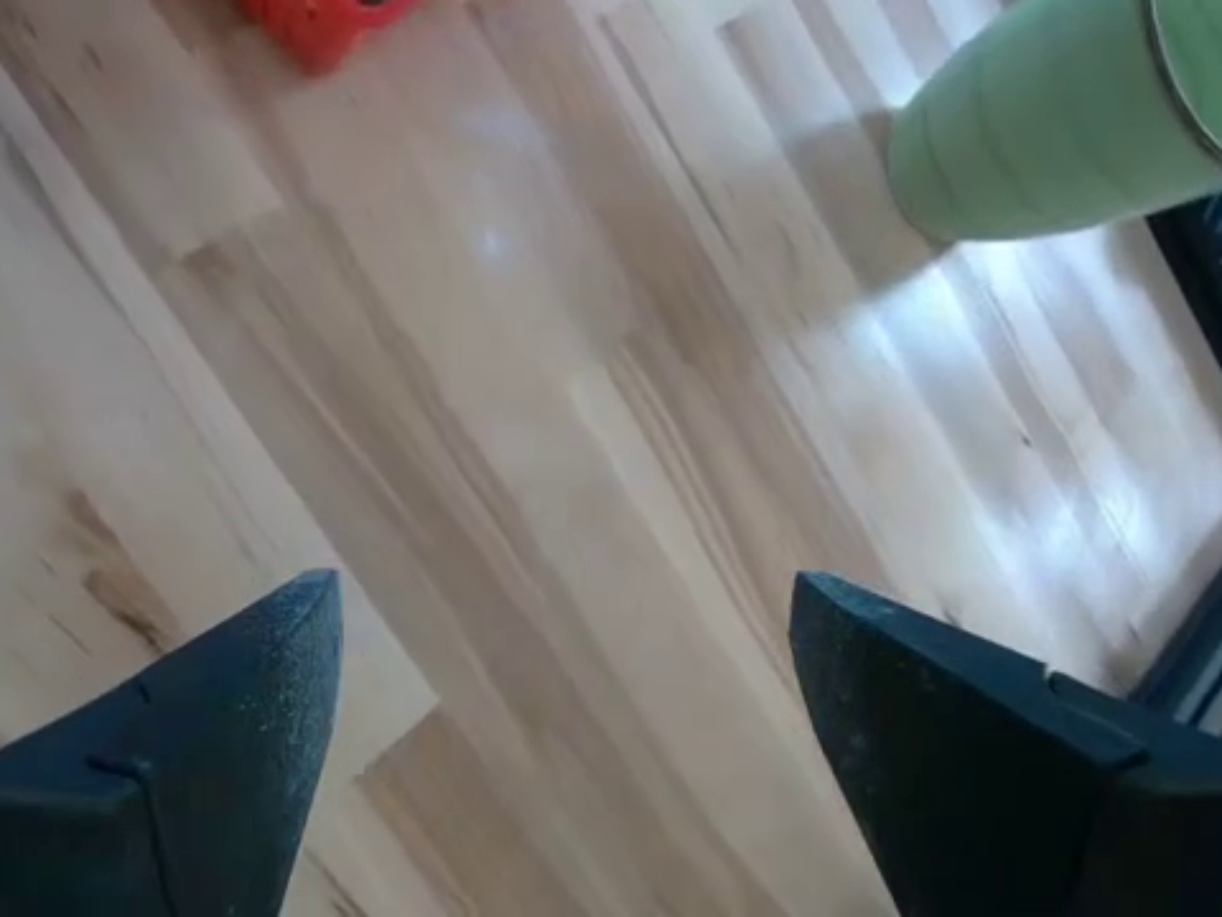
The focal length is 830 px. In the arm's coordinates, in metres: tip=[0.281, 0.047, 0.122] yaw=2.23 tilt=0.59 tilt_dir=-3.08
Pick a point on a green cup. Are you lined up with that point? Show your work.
Green cup: pixel (1111, 105)
Where the gripper would land: (367, 580)
Gap right in the picture ≈ 0.202 m
Gap up in the picture ≈ 0.140 m
Picture right, in the arm's axes = (cos(yaw), sin(yaw)) = (cos(2.23), sin(2.23)) = (-0.612, 0.790)
Picture up, in the arm's axes = (-sin(yaw), cos(yaw)) = (-0.790, -0.612)
Move = gap right · picture right + gap up · picture up = 0.202 · (-0.612, 0.790) + 0.140 · (-0.790, -0.612) = (-0.234, 0.074) m
Target = tip + move = (0.281, 0.047) + (-0.234, 0.074) = (0.047, 0.121) m
Length of the move = √((-0.234)² + 0.074²) = 0.245 m
Lined up (within 0.02 m)? 0.245 ≥ 0.02, so no
